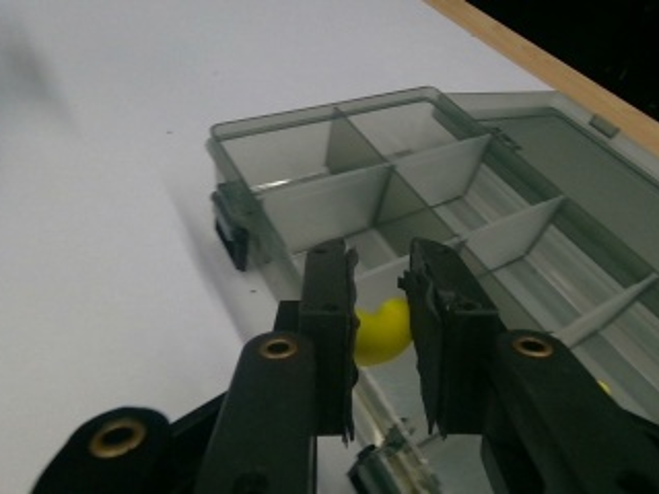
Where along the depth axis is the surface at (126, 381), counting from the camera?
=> about 6.3 inches
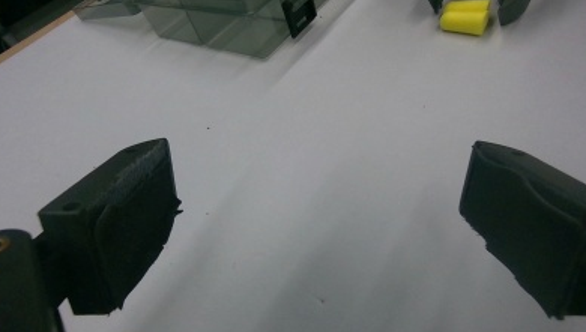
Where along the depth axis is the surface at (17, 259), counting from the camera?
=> about 2.2 inches
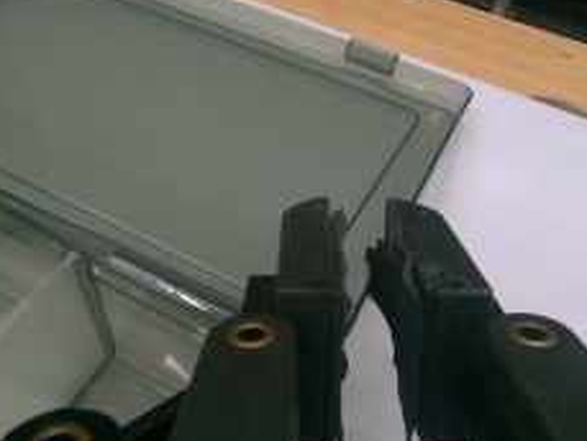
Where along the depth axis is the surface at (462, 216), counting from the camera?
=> about 7.0 inches
